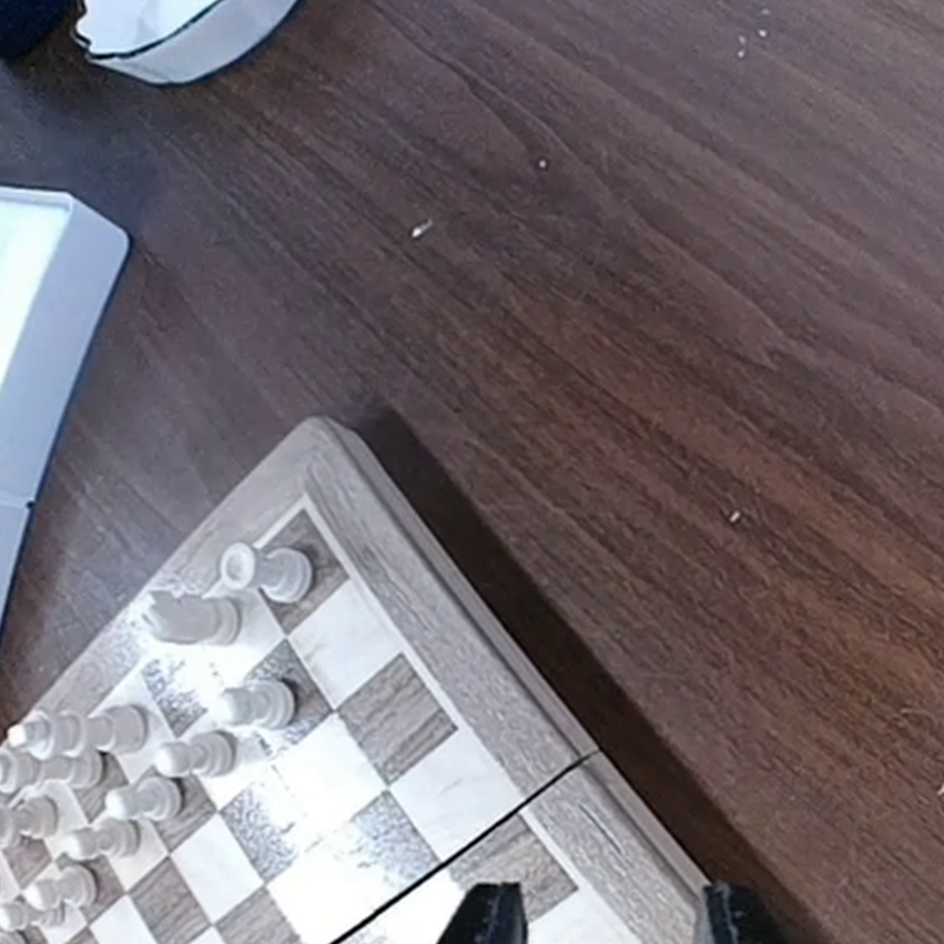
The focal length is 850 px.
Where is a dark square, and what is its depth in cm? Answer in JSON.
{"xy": [397, 723], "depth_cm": 24.4}
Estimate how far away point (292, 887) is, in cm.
24.0
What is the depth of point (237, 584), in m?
0.260
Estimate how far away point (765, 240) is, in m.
0.276
